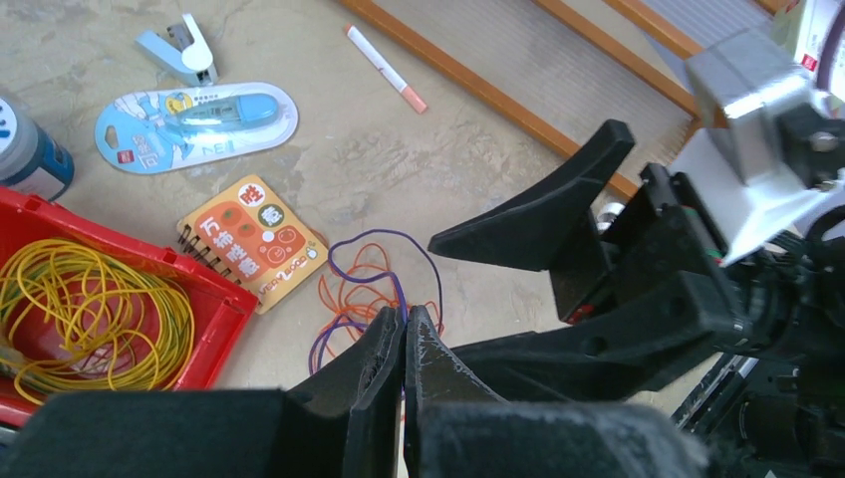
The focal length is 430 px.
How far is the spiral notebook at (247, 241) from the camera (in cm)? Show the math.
Actual span ≈ 10.4 cm
Endpoints: (209, 201), (292, 288)
Apparent span = √((292 − 209)² + (288 − 201)²) = 120 px
Depth = focal length × actual span / apparent span = 430 × 10.4 / 120 = 37.3 cm
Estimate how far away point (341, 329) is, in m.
0.377
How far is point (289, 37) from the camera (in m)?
0.439
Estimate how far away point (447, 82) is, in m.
0.474
